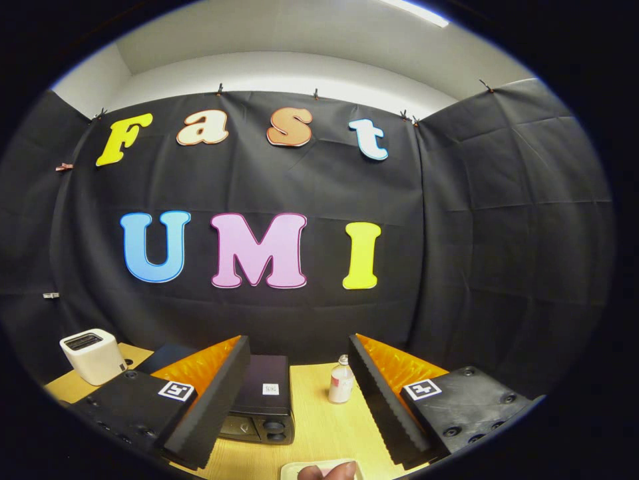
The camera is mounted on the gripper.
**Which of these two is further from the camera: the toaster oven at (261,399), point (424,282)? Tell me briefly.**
Point (424,282) is the farther one.

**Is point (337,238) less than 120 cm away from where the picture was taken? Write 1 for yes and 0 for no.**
1

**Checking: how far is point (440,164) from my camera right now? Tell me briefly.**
Roughly 87.8 cm from the viewpoint.

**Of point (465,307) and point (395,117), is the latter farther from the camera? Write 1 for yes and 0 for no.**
1

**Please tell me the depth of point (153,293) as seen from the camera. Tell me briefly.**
Somewhere near 63.7 cm.

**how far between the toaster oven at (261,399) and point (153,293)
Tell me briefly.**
67.4 cm

